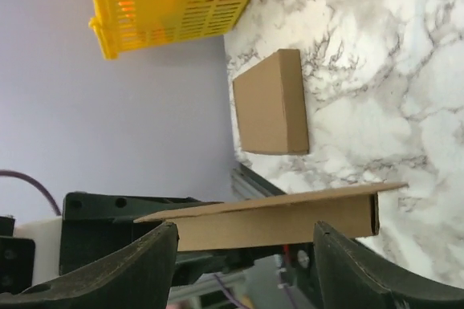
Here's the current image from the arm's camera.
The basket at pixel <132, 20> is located 45 cm from the end effector's fingertips.
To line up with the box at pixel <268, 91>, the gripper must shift right.
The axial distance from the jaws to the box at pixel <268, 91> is 31 cm.
